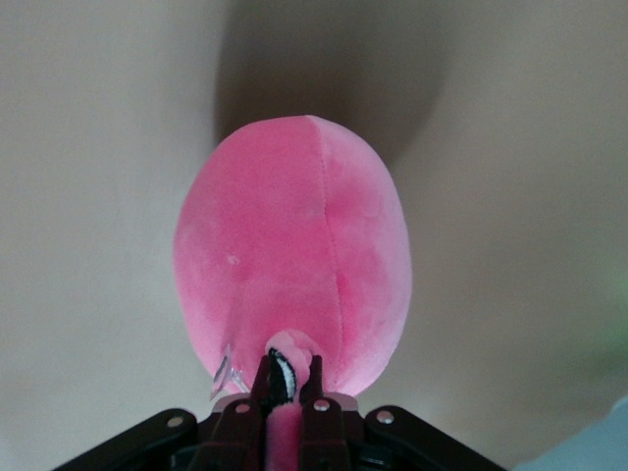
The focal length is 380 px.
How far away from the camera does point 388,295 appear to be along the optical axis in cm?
17.7

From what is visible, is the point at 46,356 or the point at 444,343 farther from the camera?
the point at 444,343

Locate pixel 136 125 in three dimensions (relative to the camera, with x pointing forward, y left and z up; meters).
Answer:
(0.267, 0.127, 0.079)

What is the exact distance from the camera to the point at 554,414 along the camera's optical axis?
75.4cm

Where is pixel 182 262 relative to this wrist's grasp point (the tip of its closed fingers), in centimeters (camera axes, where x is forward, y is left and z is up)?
(2.1, 5.5, 4.7)

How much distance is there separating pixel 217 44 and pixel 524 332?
51.6 cm

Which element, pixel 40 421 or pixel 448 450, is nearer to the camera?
pixel 448 450

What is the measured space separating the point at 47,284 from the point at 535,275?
20.29 inches

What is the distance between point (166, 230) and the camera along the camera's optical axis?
332mm

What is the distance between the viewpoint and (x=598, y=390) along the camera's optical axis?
691 millimetres

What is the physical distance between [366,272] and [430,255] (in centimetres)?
24.5

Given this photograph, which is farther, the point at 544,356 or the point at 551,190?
the point at 544,356

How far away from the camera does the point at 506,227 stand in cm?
37.6

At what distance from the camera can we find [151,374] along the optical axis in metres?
0.492

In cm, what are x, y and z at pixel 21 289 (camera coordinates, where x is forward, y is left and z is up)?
(36.3, 28.5, -5.1)

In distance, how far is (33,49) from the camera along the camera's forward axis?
228 millimetres

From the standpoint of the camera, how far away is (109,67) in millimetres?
239

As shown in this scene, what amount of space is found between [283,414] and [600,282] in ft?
1.611

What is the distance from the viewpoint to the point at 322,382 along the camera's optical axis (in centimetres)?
14.3

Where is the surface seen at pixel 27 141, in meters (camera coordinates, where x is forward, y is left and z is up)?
(0.266, 0.204, 0.067)

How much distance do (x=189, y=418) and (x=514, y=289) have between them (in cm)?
43.4

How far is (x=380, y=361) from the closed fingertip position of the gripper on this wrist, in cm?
4.7

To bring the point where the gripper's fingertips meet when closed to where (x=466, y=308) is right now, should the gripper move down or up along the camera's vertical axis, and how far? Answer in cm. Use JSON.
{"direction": "down", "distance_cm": 2.8}

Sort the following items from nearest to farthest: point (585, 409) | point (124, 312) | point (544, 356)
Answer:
point (124, 312), point (544, 356), point (585, 409)

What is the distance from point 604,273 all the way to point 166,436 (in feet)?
1.691

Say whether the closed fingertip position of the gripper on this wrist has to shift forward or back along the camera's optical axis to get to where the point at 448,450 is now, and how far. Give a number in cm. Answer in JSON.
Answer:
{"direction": "back", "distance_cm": 6.9}

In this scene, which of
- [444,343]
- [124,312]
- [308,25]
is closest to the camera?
[308,25]
